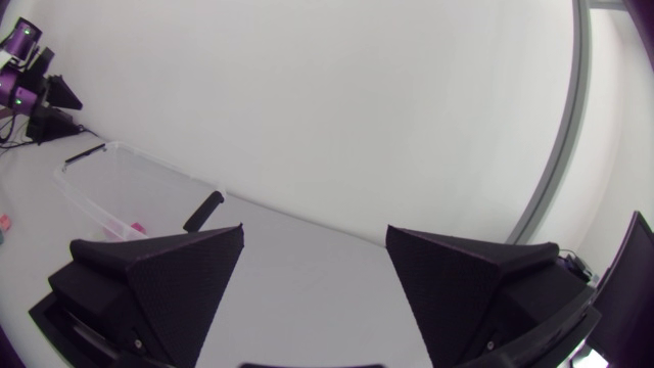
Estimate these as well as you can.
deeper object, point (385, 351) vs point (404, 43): point (404, 43)
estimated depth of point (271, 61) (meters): 0.541
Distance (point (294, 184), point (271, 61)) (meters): 0.341
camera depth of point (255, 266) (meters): 0.450
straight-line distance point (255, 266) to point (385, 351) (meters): 0.319
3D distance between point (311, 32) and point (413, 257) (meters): 0.582
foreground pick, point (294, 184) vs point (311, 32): point (311, 32)
